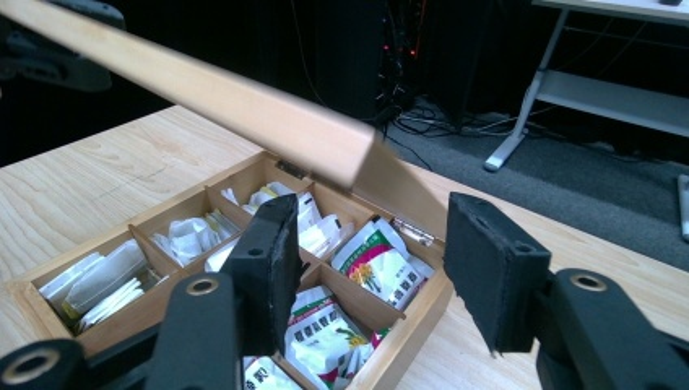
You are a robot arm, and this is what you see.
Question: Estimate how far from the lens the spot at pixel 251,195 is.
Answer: 36.7 centimeters

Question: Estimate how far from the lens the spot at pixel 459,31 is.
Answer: 162.8 centimeters

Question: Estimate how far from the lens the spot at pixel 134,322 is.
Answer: 22.8 centimeters

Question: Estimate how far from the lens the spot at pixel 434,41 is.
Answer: 191.6 centimeters

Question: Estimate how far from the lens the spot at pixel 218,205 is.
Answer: 31.9 centimeters

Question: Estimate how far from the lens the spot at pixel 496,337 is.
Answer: 7.5 centimeters

